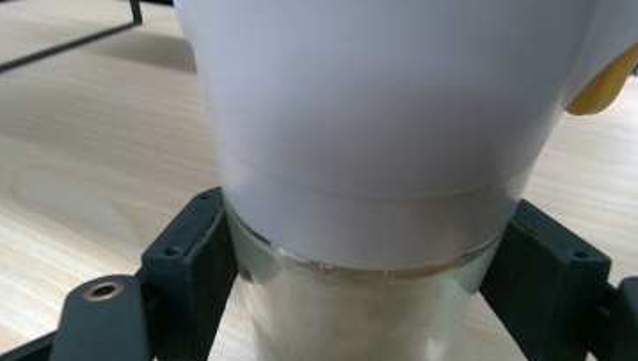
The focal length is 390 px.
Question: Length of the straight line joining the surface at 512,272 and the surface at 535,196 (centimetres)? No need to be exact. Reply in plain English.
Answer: ~24 centimetres

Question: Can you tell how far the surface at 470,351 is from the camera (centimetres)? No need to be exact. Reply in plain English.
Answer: That's 19 centimetres.

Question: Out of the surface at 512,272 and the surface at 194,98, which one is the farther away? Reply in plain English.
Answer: The surface at 194,98 is further away.

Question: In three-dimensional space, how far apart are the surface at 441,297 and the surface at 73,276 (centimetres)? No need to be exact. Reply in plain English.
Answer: The distance is about 21 centimetres.

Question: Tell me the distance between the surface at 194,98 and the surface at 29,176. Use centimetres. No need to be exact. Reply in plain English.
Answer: Best guess: 16 centimetres.

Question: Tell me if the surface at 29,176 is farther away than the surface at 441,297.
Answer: Yes.

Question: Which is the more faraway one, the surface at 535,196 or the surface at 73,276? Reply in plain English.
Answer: The surface at 535,196 is the more distant one.

